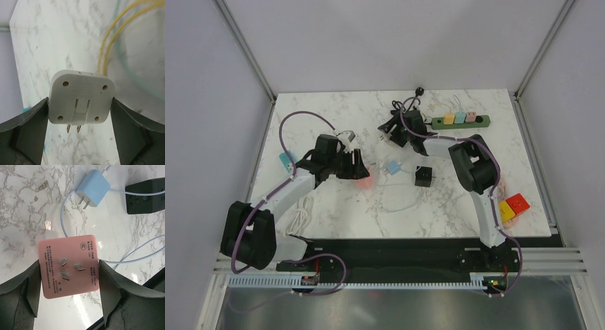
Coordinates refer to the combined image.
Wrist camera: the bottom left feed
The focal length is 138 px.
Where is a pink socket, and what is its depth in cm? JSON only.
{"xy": [68, 266], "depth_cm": 13.5}
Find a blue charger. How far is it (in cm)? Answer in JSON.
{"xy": [92, 188], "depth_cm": 21.4}
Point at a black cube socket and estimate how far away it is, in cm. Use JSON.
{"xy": [148, 190], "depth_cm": 24.3}
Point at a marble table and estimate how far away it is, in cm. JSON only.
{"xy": [0, 214], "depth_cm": 19.0}
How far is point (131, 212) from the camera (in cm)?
28.7
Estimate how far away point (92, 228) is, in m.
0.264
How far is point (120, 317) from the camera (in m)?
0.075
